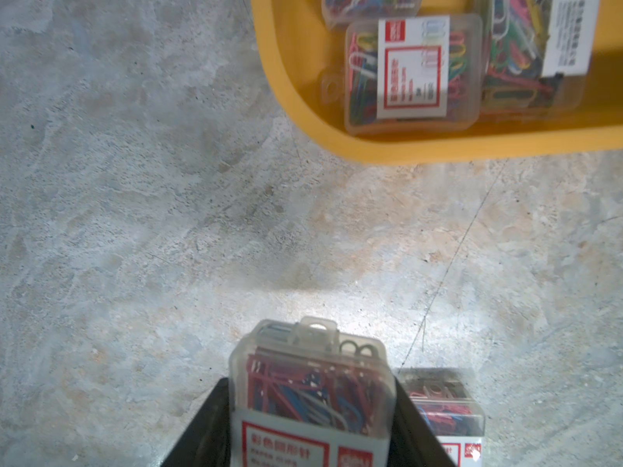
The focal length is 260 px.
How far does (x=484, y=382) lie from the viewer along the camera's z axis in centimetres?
19.6

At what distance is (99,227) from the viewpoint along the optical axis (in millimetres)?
189

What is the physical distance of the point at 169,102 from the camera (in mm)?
174

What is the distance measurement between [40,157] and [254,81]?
162 millimetres

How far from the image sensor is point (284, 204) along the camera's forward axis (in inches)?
7.11

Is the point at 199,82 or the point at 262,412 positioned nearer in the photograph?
the point at 262,412

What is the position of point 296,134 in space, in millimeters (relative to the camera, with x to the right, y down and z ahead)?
(-10, -60, 173)

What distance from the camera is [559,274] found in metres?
0.181

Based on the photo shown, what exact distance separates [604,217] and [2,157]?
0.416 metres

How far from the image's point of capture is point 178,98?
0.174 m

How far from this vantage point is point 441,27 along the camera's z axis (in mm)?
139

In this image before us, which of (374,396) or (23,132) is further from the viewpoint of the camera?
(23,132)

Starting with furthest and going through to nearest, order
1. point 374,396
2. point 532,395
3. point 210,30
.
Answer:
point 532,395
point 210,30
point 374,396

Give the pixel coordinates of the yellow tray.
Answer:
(422,153)

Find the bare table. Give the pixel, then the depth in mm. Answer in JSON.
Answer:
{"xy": [119, 201], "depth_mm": 186}

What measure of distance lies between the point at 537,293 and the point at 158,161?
276 mm

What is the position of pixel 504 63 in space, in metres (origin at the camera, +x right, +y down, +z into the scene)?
(0.103, -0.086, 0.144)

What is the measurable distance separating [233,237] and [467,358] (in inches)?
7.50

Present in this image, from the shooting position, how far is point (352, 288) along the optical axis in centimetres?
18.7
